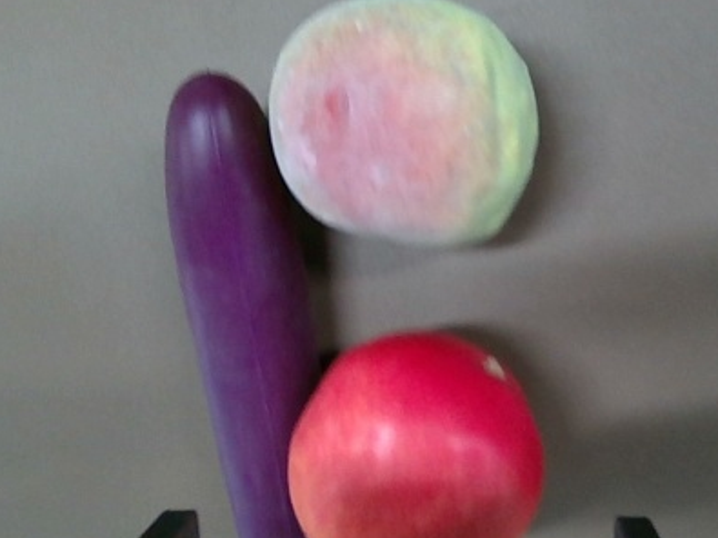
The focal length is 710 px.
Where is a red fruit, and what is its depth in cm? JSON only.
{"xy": [415, 462], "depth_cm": 18.1}
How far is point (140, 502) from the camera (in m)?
0.287
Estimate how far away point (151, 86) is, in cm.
26.1
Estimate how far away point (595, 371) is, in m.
0.245
